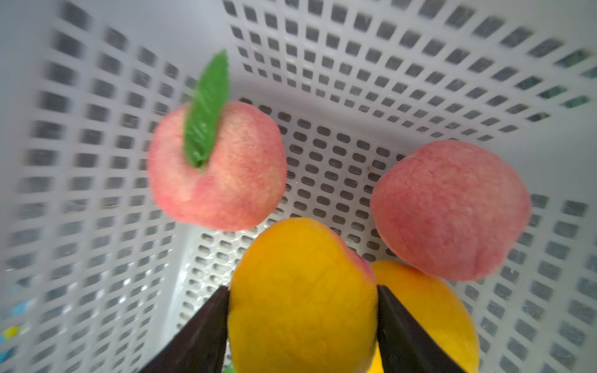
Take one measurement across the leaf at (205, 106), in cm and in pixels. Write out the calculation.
Physical size ≈ 1.3 cm
Edge pixels: (191, 103), (220, 111)
Size in pixels = √((220 - 191)² + (111 - 103)²) = 30 px
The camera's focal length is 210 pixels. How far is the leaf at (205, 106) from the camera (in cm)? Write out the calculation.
Distance = focal length × physical size / size in pixels = 210 × 1.3 / 30 = 9.1 cm
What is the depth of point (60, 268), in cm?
9.8
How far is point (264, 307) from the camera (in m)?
0.077
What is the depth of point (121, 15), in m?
0.088
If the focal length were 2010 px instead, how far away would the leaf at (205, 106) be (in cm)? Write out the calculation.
Distance = focal length × physical size / size in pixels = 2010 × 1.3 / 30 = 87.1 cm
